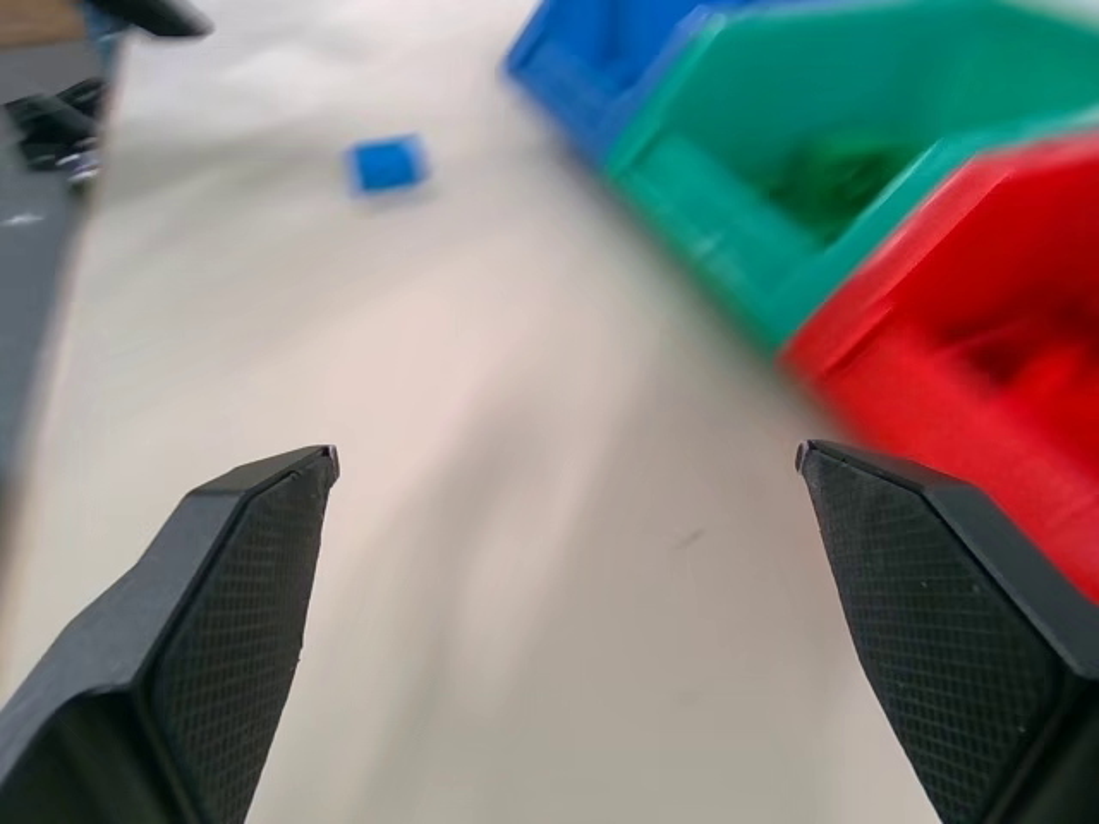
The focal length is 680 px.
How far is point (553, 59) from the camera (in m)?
0.299
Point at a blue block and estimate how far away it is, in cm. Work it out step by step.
Position in the image: (383, 163)
Edges: (352, 170), (423, 159)
Size in pixels = sqrt((423 - 352)^2 + (170 - 159)^2) = 72 px
Actual size ≈ 3.2 cm
Distance from the camera = focal length * actual size / size in pixels = 680 * 3.2 / 72 = 30.2 cm
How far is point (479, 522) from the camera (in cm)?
19.3
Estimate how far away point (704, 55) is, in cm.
23.6
